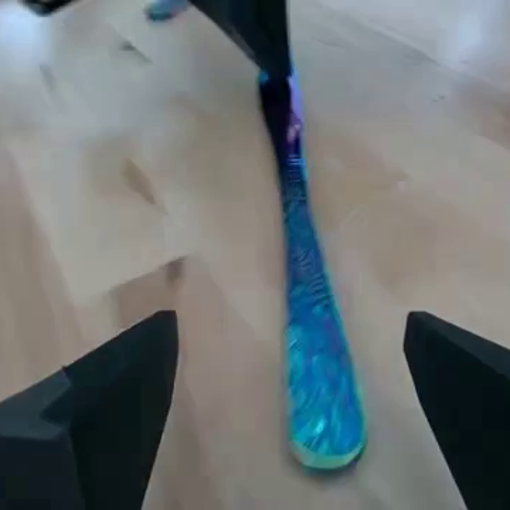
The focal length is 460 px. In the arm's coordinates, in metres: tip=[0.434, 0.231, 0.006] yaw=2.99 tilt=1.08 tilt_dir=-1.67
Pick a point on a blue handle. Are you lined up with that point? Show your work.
Blue handle: at (315, 371)
Going straight down, the gripper lands at: (300, 369)
Offset right in the picture ≈ 0.004 m
Offset up in the picture ≈ -0.001 m
Picture right, in the arm's axes = (cos(yaw), sin(yaw)) = (cos(2.99), sin(2.99)) = (-0.989, 0.151)
Picture up, in the arm's axes = (-sin(yaw), cos(yaw)) = (-0.151, -0.989)
Move = offset right · picture right + offset up · picture up = 0.004 · (-0.989, 0.151) + (-0.001) · (-0.151, -0.989) = (-0.004, 0.002) m
Target = tip + move = (0.434, 0.231) + (-0.004, 0.002) = (0.430, 0.233) m
Length of the move = √((-0.004)² + 0.002²) = 0.004 m
Lined up (within 0.02 m)? 0.004 < 0.02, so yes
